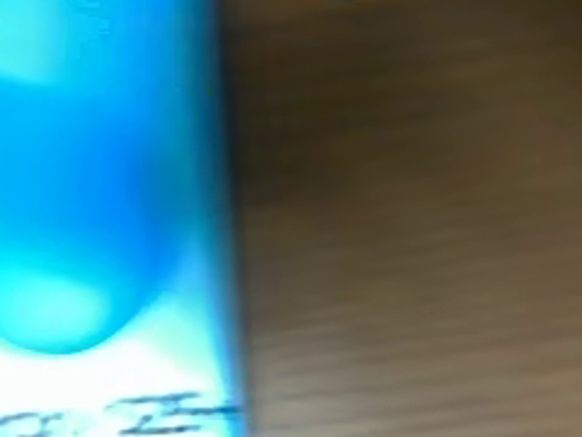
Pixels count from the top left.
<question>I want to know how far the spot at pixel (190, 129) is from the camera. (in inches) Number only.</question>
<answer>6.3</answer>
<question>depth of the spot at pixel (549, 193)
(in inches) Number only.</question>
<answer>6.9</answer>
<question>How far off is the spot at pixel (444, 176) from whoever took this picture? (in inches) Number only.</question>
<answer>6.8</answer>
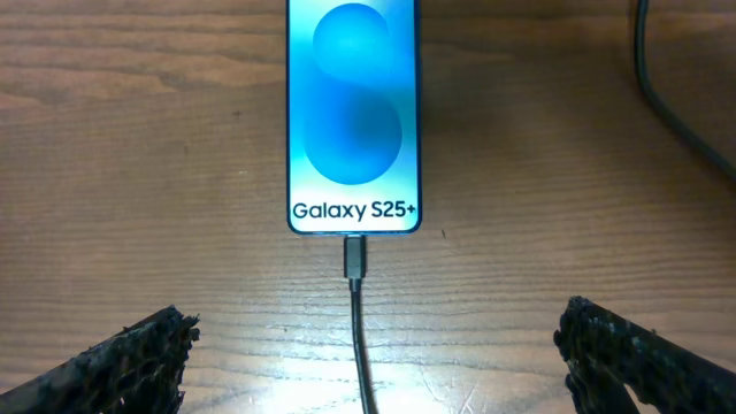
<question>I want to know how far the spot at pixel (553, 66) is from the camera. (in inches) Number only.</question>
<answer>8.1</answer>
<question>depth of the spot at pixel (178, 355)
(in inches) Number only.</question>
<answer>3.5</answer>
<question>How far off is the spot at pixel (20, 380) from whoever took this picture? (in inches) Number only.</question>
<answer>9.0</answer>
